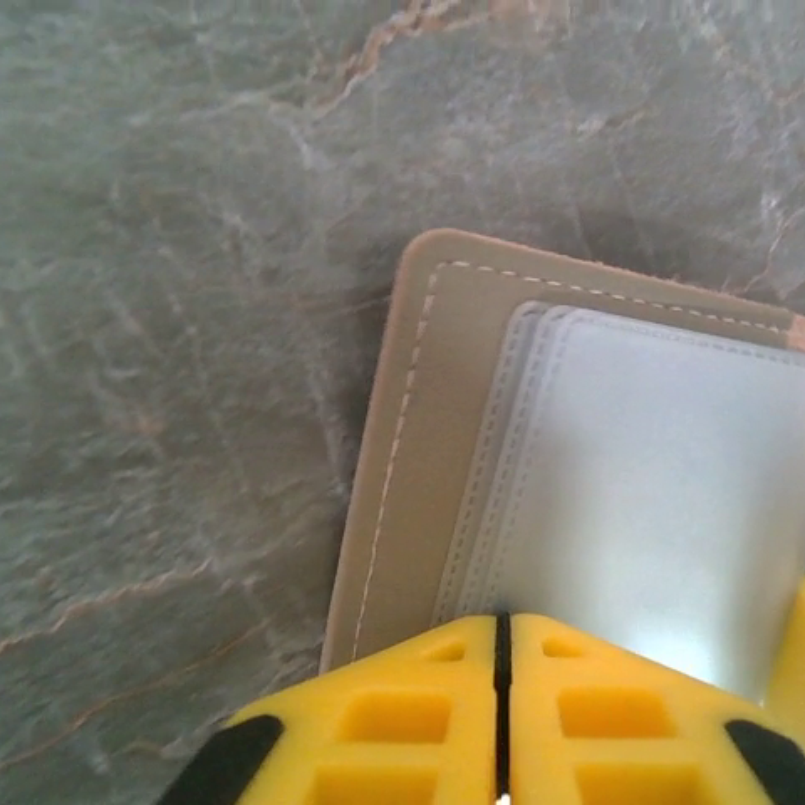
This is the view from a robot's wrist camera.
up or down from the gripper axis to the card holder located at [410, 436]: up
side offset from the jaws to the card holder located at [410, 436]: 0.012 m left
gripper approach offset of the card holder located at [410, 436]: 0.006 m
